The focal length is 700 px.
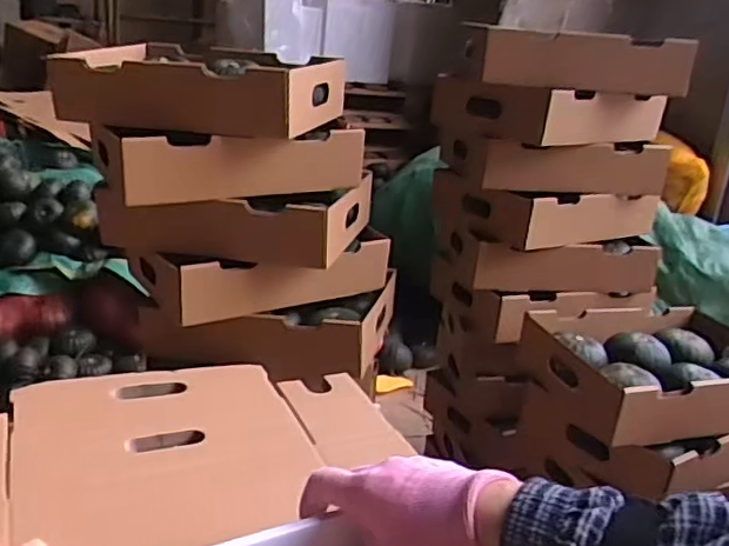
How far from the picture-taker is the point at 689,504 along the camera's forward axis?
0.343 meters

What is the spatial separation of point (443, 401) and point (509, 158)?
522 mm

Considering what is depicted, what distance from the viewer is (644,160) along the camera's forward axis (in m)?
1.199

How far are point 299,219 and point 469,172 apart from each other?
0.422 metres

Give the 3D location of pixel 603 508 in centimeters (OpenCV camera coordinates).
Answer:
(12.1, 11.9, 35.5)

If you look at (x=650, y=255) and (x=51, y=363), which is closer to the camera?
(x=650, y=255)

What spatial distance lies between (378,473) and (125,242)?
0.671m

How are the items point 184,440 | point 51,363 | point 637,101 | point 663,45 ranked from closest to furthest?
point 184,440 < point 663,45 < point 637,101 < point 51,363

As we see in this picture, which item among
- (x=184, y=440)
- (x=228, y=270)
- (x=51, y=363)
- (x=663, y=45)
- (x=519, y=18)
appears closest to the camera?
(x=184, y=440)

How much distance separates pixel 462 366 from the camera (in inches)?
50.84

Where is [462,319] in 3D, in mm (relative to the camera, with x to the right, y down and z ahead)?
(178, 84, 1276)

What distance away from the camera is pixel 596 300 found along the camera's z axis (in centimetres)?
120.5

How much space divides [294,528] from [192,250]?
59.4 cm

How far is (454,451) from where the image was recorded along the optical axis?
1401mm

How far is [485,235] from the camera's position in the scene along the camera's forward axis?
1.190m

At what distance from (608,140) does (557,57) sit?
0.188 meters

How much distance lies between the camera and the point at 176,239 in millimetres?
955

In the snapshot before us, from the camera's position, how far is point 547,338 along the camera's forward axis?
1.053m

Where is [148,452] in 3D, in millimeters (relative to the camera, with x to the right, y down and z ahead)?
(-196, 163, 639)

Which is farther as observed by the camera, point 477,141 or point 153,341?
point 477,141

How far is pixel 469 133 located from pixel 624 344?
0.430 meters

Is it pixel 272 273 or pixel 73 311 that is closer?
pixel 272 273

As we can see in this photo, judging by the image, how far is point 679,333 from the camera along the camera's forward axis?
1.148 m
